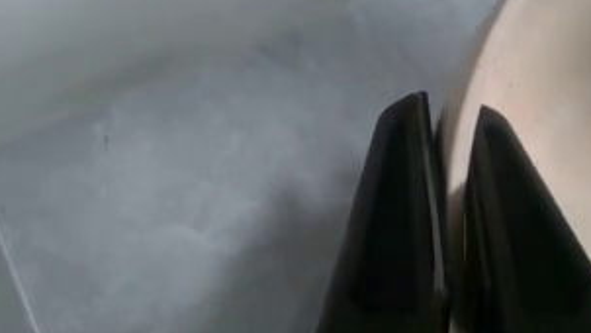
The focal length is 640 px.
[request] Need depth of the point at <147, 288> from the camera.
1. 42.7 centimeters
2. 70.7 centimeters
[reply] 2
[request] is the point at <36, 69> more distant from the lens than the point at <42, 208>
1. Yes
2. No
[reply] 2
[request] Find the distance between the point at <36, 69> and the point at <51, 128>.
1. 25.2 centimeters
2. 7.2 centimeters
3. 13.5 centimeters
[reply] 1
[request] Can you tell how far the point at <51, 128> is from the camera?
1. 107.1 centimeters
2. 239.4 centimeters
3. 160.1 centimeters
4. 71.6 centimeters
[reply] 4
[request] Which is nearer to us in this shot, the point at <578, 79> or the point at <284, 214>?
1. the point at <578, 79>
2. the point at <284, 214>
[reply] 1
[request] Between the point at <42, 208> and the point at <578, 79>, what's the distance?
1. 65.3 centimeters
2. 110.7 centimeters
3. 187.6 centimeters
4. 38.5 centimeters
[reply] 1
